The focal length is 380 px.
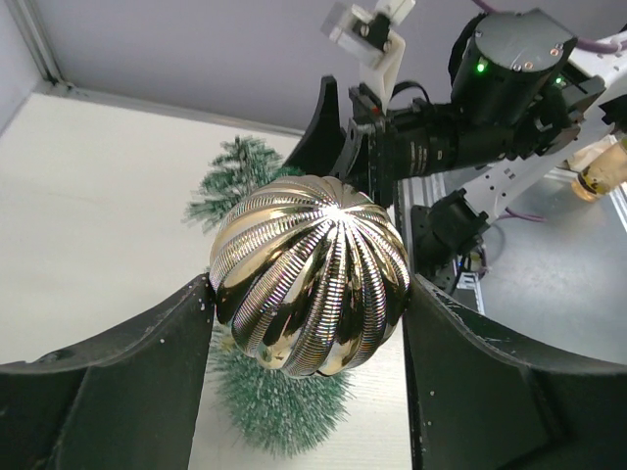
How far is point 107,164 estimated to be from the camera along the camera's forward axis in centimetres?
65.8

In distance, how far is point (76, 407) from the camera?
59 millimetres

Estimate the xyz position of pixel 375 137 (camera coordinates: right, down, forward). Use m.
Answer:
(0.038, -0.065, 0.249)

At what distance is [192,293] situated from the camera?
0.398ft

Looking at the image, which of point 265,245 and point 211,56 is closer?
point 265,245

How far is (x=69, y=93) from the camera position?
76.1cm

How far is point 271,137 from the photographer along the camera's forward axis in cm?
76.7

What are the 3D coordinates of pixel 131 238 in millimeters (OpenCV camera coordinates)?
(-288, 1, 594)

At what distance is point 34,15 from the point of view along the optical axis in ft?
2.231

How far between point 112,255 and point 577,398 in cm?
62.5

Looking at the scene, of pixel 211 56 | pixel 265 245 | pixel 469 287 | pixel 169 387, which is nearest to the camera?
pixel 169 387

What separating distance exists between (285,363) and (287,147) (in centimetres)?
67.2

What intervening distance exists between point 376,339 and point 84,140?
2.392ft

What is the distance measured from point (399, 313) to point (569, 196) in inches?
34.91

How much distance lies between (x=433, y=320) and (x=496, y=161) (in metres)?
0.266

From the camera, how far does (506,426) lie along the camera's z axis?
0.069 metres

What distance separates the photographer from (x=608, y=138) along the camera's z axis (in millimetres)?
847

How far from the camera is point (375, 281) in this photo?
0.123 meters

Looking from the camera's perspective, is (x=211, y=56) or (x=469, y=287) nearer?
(x=469, y=287)

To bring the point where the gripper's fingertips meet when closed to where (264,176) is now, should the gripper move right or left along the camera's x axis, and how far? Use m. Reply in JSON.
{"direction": "left", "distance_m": 0.026}

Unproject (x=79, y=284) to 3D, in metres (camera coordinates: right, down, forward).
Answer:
(-0.339, 0.067, 0.542)

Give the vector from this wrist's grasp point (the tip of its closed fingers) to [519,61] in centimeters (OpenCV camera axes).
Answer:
(13.0, -13.0, 9.0)

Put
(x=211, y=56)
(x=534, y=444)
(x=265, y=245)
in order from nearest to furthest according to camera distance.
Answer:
1. (x=534, y=444)
2. (x=265, y=245)
3. (x=211, y=56)

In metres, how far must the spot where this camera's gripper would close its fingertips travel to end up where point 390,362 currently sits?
0.463

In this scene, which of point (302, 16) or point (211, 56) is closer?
point (302, 16)

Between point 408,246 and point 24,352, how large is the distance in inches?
23.04

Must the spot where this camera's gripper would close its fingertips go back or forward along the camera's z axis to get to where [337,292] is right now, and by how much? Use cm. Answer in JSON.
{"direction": "back", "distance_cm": 3.1}
